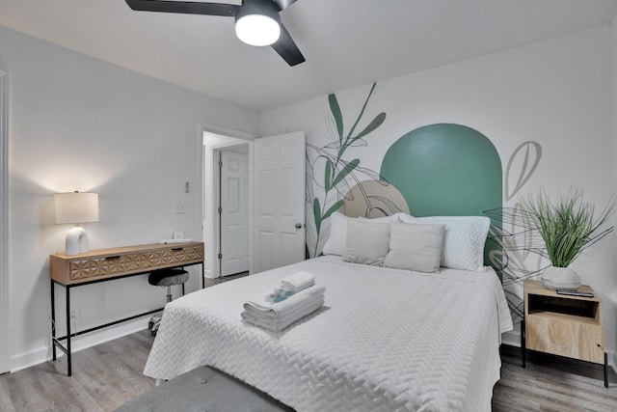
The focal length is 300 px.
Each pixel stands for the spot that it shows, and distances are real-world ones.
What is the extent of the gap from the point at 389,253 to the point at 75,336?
268 centimetres

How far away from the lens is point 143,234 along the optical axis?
300cm

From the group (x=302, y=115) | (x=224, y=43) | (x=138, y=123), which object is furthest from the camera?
(x=302, y=115)

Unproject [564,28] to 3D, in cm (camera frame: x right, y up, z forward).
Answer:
(189, 131, 225)

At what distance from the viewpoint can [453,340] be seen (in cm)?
120

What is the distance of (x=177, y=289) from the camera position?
3.33 metres

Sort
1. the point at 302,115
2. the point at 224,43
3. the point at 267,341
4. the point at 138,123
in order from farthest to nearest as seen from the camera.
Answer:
the point at 302,115 > the point at 138,123 > the point at 224,43 > the point at 267,341

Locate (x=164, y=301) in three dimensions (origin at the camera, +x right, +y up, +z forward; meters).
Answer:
(-1.51, -1.00, 3.18)

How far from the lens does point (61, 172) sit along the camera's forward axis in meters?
2.48

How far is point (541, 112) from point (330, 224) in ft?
7.16

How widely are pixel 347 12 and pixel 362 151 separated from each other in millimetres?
1502

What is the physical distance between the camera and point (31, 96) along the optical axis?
7.63 ft

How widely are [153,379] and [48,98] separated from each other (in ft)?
7.53

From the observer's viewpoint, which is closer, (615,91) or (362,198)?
(615,91)

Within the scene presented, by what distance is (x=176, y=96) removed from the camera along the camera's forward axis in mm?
3275

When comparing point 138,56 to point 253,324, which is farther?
point 138,56

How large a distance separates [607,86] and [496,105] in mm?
697

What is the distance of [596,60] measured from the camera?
2256 mm

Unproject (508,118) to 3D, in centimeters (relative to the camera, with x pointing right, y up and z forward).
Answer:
(169, 74, 257)

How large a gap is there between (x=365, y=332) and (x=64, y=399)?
6.43 feet

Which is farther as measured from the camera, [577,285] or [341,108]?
[341,108]

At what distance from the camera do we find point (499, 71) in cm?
260

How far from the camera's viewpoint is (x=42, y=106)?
7.82ft
